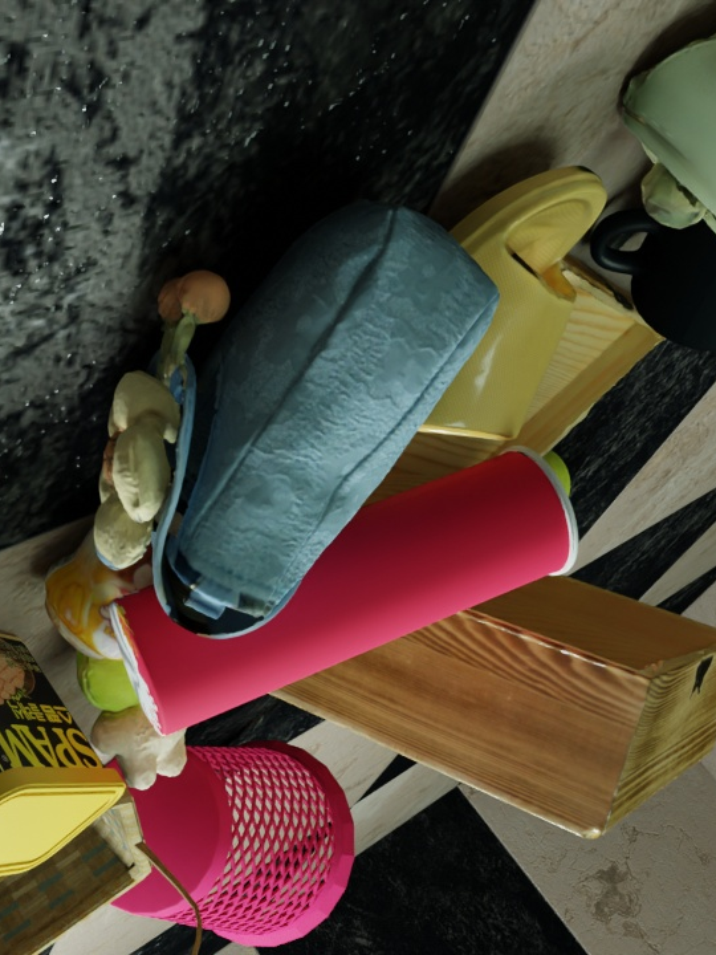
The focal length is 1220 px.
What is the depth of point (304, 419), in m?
0.444
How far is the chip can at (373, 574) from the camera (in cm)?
58.9
